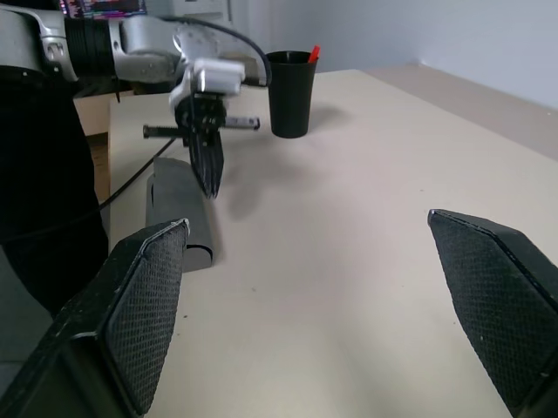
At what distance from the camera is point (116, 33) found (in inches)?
13.30

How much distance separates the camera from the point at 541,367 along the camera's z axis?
2.37 inches

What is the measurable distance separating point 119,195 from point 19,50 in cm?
18.0

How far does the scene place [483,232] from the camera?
7.8 cm

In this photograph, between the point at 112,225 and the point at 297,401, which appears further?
the point at 112,225

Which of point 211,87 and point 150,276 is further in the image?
point 211,87

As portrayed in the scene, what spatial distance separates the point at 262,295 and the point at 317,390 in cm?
9.2

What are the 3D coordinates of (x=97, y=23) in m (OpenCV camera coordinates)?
(-0.176, -0.184, 0.335)

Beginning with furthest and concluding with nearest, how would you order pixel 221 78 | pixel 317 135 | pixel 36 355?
pixel 317 135, pixel 221 78, pixel 36 355

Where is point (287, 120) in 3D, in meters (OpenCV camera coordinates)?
(0.019, -0.135, 0.526)

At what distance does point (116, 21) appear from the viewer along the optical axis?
0.343 metres

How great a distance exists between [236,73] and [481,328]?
1.007 feet

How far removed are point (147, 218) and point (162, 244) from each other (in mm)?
284

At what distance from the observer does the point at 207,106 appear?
0.338 metres

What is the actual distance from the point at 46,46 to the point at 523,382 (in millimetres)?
414

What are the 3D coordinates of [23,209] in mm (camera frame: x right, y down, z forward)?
(-493, 1, 664)

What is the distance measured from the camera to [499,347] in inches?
2.78

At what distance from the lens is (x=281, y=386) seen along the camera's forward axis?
234mm

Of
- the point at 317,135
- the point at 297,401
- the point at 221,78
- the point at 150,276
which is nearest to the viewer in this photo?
the point at 150,276

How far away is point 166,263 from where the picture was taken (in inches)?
3.30

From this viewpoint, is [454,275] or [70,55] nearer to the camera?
[454,275]

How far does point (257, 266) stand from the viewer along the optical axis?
328 mm

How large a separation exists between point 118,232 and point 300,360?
0.795 ft
